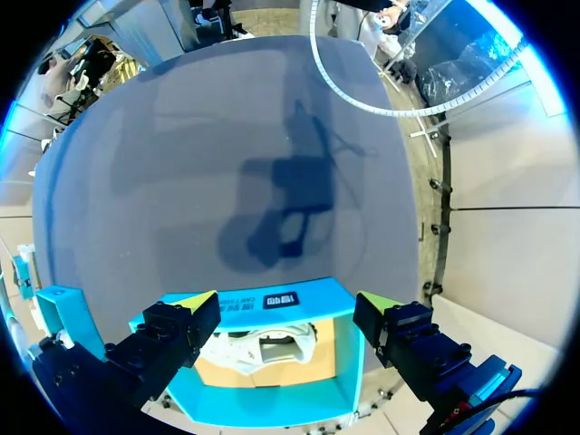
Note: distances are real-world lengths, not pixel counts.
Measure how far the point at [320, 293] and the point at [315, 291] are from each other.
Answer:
approx. 13 mm
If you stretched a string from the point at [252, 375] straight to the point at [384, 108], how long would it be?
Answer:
approx. 739 mm
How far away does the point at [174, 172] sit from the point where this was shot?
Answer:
approx. 337 mm
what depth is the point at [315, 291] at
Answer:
approx. 312 mm
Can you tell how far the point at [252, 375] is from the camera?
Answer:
approx. 352 mm
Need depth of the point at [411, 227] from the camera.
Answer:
approx. 384 mm
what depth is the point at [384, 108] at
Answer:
approx. 374 mm
